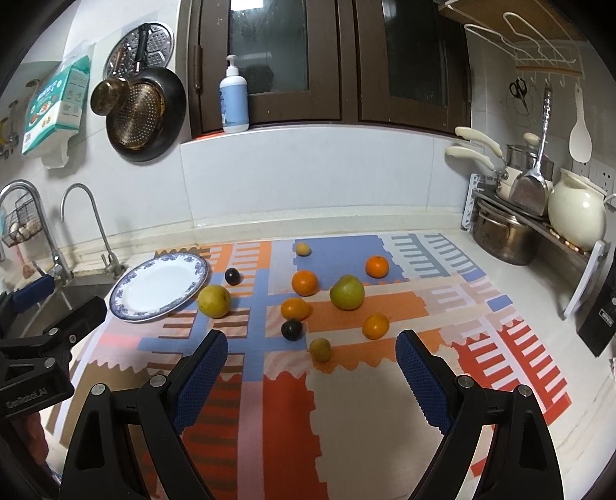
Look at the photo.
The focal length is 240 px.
Tell me if the point at (366, 172) is farther away than the point at (352, 342). Reply YES or NO.
YES.
Camera distance of the point at (470, 339), in mm?
268
i need the depth for the point at (397, 435)
Give it in mm.
177
Is the point at (209, 163) more distant from the camera than 640 mm? Reply YES or NO.
NO.
depth of the point at (223, 386)
Give it in mm.
231
